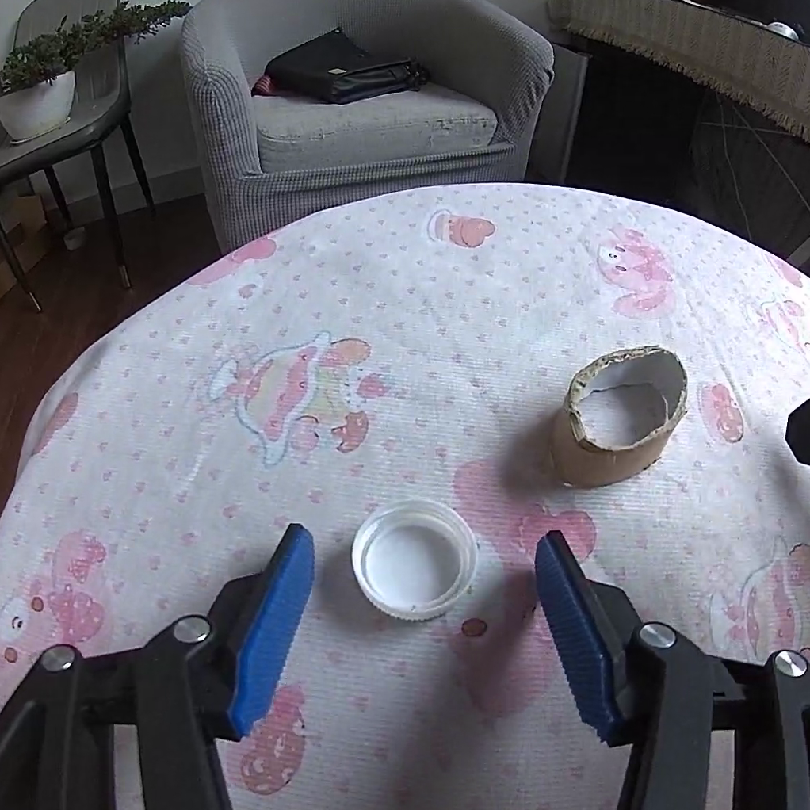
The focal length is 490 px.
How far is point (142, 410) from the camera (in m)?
0.15
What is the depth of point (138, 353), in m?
0.17
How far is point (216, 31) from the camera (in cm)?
62.8
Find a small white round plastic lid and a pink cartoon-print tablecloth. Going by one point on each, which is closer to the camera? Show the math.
Small white round plastic lid: pixel (415, 571), depth: about 12.3 cm
Pink cartoon-print tablecloth: pixel (348, 302), depth: about 19.0 cm
Comparison: 12.3 < 19.0
Closer: small white round plastic lid
